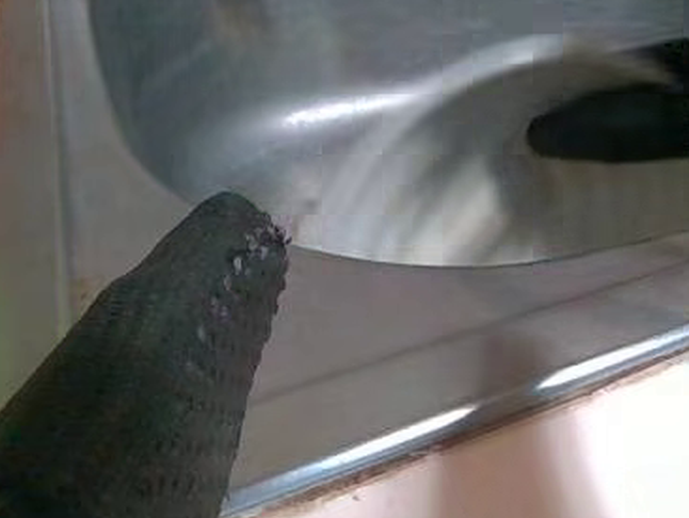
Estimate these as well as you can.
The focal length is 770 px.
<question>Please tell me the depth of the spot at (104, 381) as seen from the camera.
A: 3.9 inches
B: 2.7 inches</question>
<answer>B</answer>
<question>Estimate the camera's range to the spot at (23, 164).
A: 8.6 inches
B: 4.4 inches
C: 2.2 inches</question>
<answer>A</answer>
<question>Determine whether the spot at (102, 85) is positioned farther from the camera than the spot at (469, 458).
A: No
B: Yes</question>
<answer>B</answer>
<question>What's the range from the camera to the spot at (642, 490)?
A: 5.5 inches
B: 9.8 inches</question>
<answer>A</answer>
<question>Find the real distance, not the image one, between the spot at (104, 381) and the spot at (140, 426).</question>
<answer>0.2 inches.</answer>
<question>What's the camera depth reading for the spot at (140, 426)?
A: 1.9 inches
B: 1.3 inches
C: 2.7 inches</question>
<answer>C</answer>
